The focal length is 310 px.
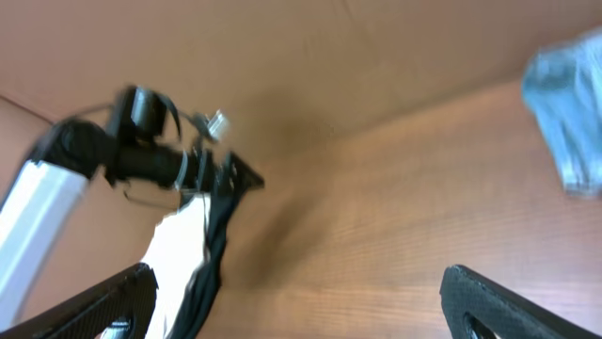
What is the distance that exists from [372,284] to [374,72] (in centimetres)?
39.5

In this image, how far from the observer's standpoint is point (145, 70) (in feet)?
2.181

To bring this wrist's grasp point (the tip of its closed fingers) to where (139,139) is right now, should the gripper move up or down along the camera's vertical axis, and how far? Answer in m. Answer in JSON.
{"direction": "up", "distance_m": 0.074}

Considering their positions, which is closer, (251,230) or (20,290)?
(20,290)

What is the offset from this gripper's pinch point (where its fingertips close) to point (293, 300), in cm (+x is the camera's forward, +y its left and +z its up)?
(46.4, 0.9, -20.8)

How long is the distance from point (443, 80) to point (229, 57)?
42.9 cm

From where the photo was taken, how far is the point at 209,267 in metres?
0.711

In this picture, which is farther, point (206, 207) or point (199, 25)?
point (206, 207)

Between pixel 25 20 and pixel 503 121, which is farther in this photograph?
pixel 25 20

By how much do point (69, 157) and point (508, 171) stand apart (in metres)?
0.604

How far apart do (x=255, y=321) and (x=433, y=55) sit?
0.599 metres

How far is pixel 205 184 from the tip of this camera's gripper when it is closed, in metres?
0.368

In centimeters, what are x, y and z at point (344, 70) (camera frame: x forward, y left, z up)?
(60.7, -9.3, 19.5)

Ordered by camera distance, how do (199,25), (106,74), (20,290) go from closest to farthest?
1. (20,290)
2. (199,25)
3. (106,74)

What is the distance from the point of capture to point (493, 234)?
43.3cm

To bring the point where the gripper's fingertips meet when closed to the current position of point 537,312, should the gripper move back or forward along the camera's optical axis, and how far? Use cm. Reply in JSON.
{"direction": "back", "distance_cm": 3.2}

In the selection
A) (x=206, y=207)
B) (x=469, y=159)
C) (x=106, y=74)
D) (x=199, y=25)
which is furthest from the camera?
(x=206, y=207)

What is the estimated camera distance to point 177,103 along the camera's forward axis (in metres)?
0.742

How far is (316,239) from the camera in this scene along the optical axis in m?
0.612

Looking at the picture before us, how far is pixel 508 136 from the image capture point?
50.6 centimetres

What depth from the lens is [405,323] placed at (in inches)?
16.91

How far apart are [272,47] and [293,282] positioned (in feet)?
1.480

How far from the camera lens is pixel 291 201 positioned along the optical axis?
2.382ft

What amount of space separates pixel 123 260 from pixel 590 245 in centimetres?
112.0

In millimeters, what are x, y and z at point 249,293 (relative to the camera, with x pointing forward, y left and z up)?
(629, 100, -258)

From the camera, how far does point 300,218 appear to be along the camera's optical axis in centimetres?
67.1

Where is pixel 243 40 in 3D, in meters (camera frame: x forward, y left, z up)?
(0.576, 0.104, 0.243)
